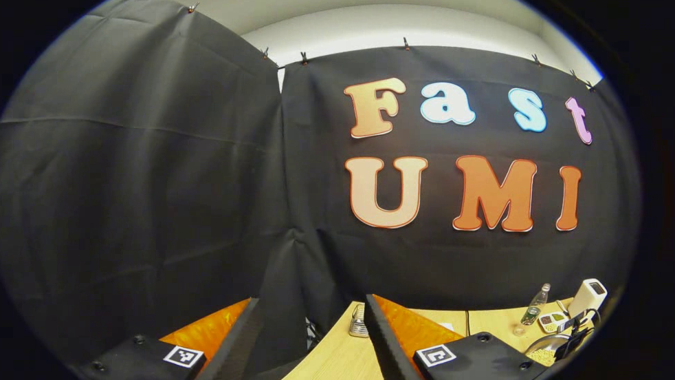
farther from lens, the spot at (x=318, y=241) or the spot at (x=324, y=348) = the spot at (x=318, y=241)
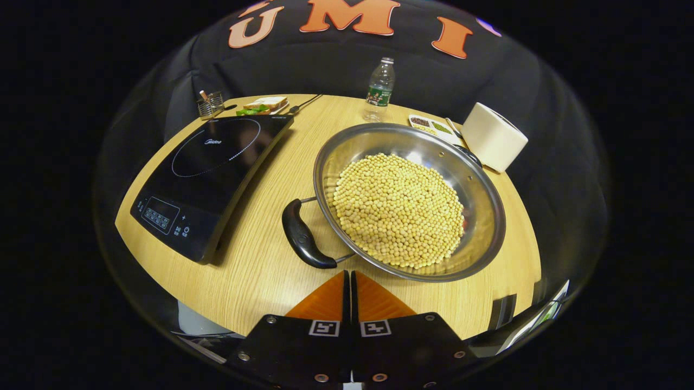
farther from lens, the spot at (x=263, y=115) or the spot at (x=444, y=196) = the spot at (x=263, y=115)
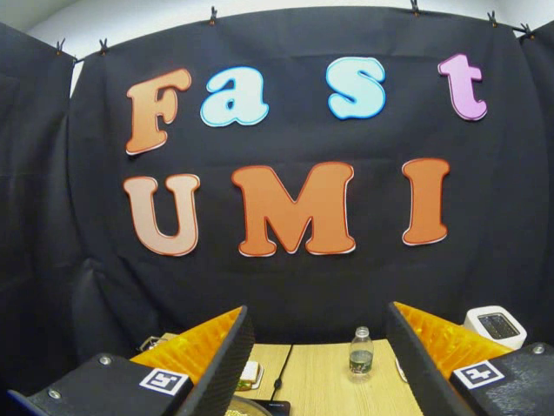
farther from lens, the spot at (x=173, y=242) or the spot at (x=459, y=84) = the spot at (x=173, y=242)
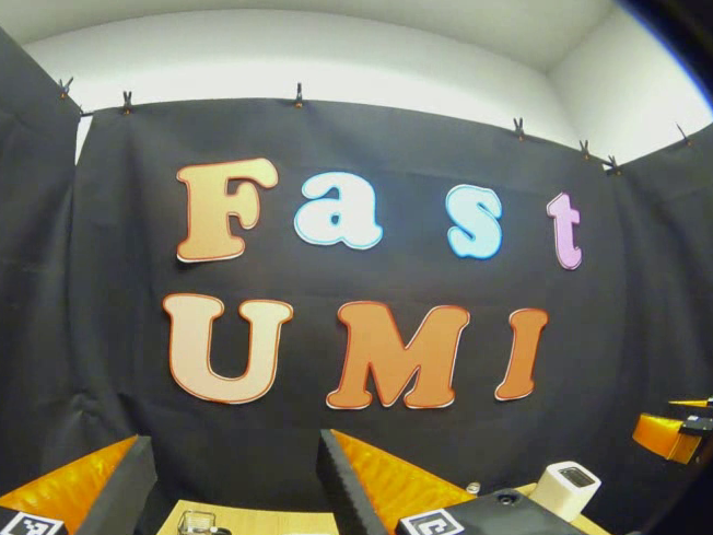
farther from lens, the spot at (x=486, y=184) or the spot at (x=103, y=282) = the spot at (x=486, y=184)
